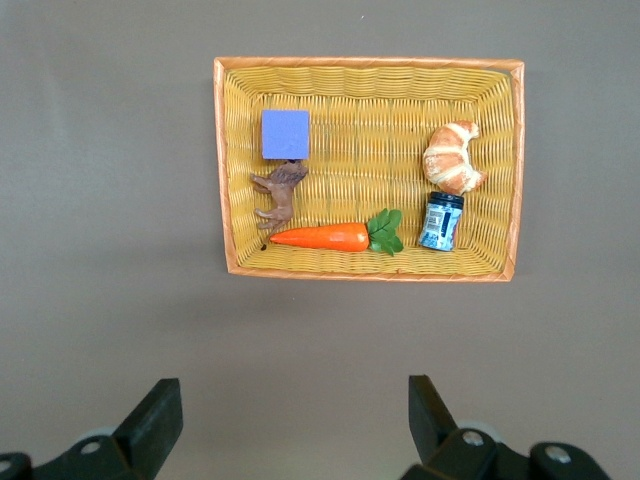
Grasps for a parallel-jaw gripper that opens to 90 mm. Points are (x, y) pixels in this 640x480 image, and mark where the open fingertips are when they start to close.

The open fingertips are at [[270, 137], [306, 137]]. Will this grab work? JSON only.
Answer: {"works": false, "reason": "too_narrow"}

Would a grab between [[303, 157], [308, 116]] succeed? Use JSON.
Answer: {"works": false, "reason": "too_narrow"}

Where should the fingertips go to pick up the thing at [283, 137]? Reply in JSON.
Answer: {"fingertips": [[258, 137], [317, 137]]}

